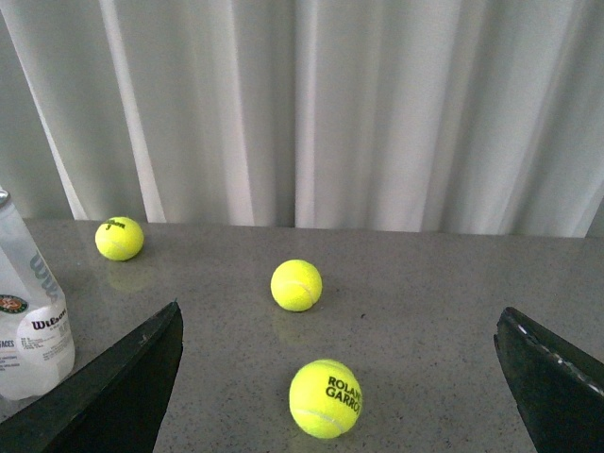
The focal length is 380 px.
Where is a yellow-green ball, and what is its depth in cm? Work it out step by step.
Location: (326, 397)
Opposite edges: (291, 415), (358, 382)
Size in the image = √((358 - 291)² + (415 - 382)²) = 75 px
Physical size ≈ 6.6 cm
Depth = focal length · physical size / size in the image = 380 · 6.6 / 75 = 33.4 cm
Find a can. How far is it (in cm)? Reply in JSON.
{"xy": [29, 322], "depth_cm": 34.2}
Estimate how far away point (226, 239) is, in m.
0.669
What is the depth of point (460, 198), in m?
0.700
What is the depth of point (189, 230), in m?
0.694
